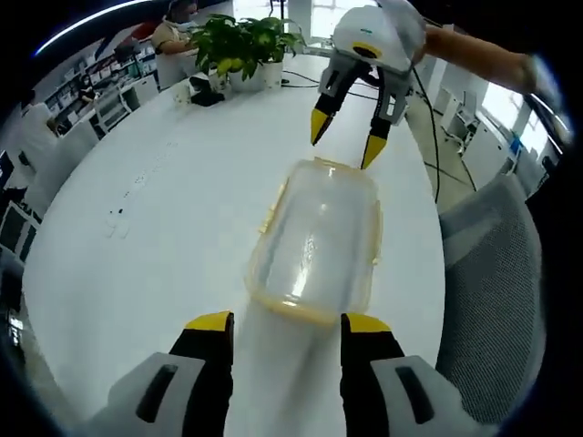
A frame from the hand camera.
(1) 52 centimeters — is the white table at pixel 154,209 closer than that to the camera? Return a boolean.
Solution: true
(2) Between the spot at 178,274 and the white table at pixel 154,209, what's the distance? Give it in cm. Just the number.
Solution: 13.4
(3) Give me the direct distance from the spot at 163,263 to the spot at 323,255. Give it in cm. Just the number.
Solution: 21.7
